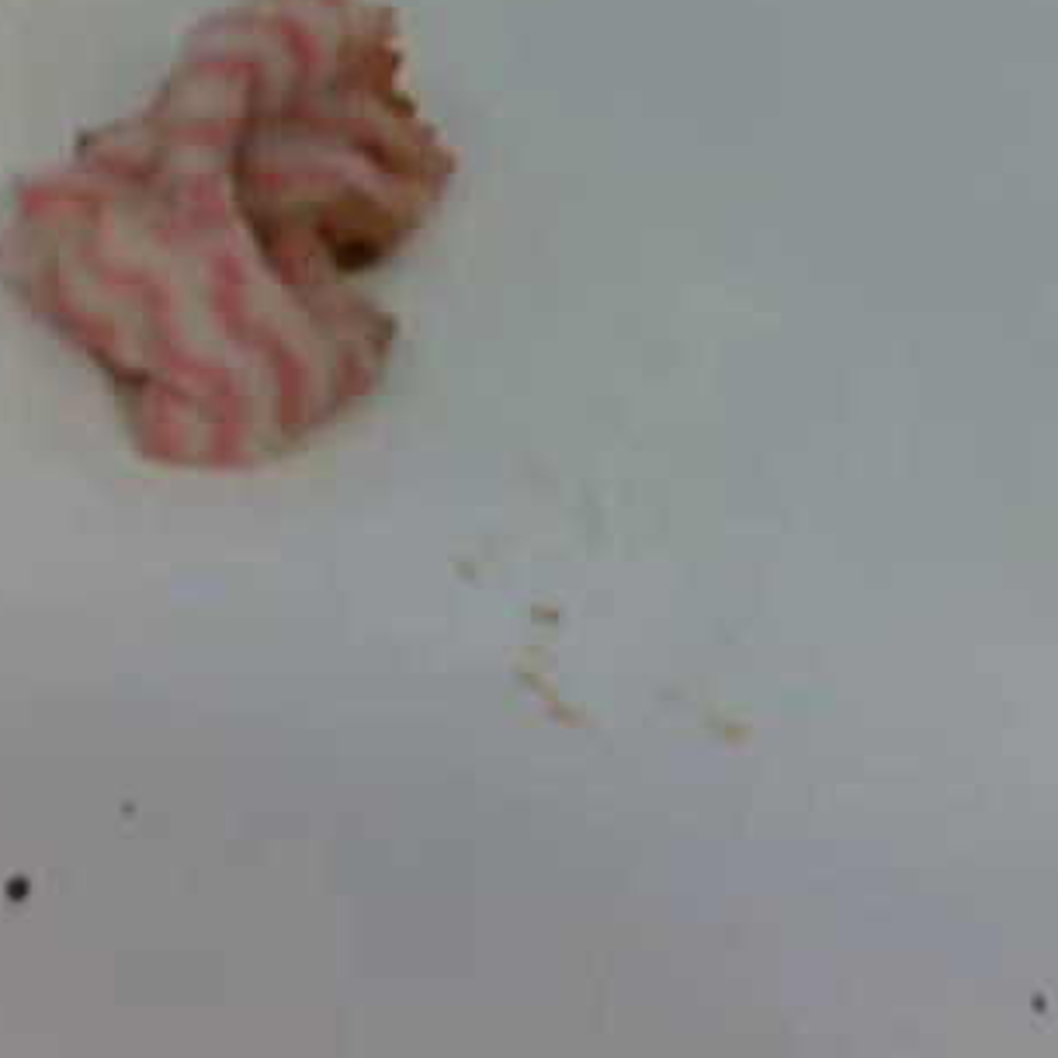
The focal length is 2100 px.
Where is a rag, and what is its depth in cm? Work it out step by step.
Pixel: (220, 223)
Edges: (152, 100), (383, 363)
Span in pixels = √((383 − 152)² + (363 − 100)²) = 350 px
True span ≈ 6.8 cm
Depth = focal length × true span / span in pixels = 2100 × 6.8 / 350 = 40.8 cm
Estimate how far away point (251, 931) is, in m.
0.307
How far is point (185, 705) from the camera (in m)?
0.336
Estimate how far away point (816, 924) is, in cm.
33.2
